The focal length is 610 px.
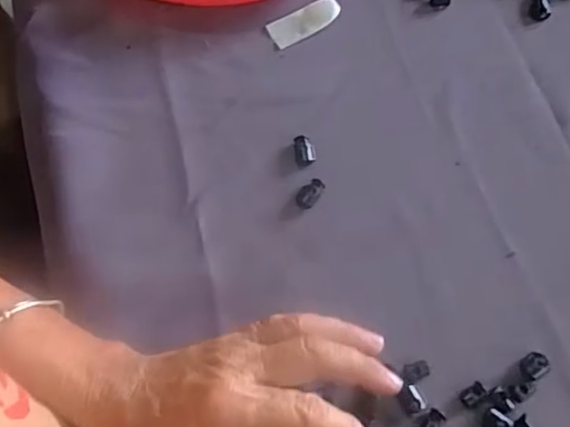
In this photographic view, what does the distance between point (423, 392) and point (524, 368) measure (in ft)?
0.196

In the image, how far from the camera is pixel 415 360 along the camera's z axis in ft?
1.169

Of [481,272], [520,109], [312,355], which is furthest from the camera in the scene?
[520,109]

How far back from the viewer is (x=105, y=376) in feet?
1.038

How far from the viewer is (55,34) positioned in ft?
1.524

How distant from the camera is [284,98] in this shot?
43.5 cm

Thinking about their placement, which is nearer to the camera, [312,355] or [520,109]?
[312,355]

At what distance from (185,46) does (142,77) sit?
0.041 meters

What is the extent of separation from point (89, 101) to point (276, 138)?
14.0 cm

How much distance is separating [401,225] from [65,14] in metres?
0.305

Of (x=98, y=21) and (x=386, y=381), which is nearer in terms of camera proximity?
(x=386, y=381)

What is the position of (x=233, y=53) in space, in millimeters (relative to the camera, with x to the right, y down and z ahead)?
(-39, -121, 455)

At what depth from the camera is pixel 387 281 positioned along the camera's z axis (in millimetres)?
375

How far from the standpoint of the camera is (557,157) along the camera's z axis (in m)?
0.411

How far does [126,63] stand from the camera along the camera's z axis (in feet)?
1.477

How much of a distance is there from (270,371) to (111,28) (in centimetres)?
29.9

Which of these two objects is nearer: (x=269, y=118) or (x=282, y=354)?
(x=282, y=354)

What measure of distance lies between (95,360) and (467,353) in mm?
208

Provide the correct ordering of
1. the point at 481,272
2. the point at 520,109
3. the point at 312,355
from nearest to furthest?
the point at 312,355 < the point at 481,272 < the point at 520,109

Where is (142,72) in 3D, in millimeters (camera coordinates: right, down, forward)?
(-106, -105, 447)

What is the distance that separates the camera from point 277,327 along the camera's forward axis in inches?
12.69

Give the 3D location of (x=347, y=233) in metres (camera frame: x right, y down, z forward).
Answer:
(0.040, 0.012, 0.389)

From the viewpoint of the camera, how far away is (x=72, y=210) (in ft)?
1.325
